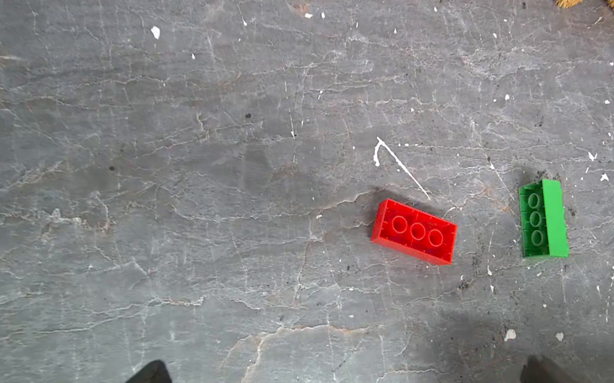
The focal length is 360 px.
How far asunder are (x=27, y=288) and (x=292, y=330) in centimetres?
17.1

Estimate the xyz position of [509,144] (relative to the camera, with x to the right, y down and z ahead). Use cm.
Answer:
(20.2, -4.4, 33.6)

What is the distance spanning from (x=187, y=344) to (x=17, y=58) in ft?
0.75

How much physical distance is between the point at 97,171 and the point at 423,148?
25.9 cm

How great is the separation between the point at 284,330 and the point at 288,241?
2.39 inches

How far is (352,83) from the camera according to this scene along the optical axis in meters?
0.32

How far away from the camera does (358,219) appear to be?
0.29 meters

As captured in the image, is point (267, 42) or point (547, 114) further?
point (547, 114)

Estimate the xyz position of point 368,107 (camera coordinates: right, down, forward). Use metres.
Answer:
(0.058, -0.072, 0.320)

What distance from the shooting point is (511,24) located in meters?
0.37

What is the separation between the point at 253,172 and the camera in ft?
0.95

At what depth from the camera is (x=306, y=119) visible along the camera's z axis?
30.8cm

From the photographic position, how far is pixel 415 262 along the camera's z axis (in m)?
0.29

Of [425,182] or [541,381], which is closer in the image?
[541,381]

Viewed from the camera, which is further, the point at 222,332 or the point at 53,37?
the point at 53,37

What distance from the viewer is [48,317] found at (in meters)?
0.25

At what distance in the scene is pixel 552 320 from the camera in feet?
0.99
